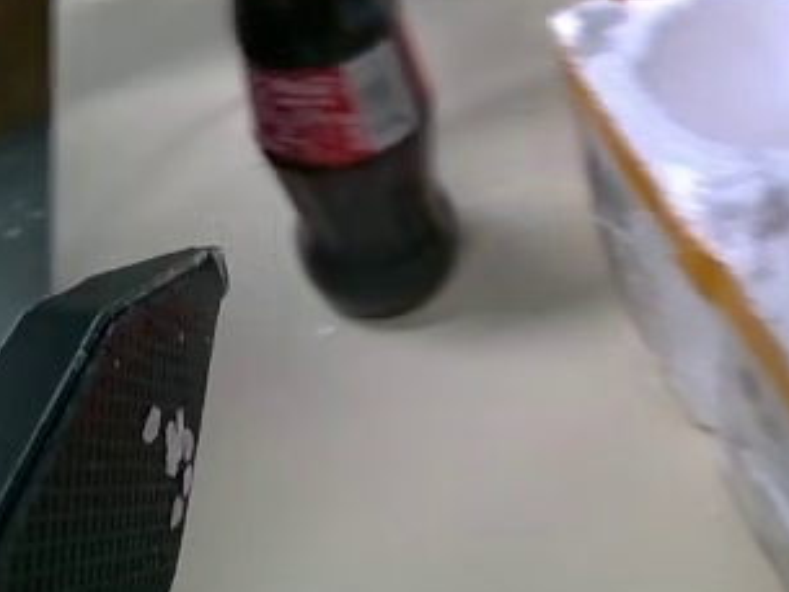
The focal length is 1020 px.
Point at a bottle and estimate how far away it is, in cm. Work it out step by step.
Location: (335, 84)
Edges: (244, 55), (401, 23)
Apparent size = √((401 − 244)² + (55 − 23)²) = 160 px
Real size ≈ 4.6 cm
Depth = focal length × real size ÷ apparent size = 1020 × 4.6 ÷ 160 = 29.3 cm
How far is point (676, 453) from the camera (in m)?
0.300
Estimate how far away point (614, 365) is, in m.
0.325
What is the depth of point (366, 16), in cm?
28.1
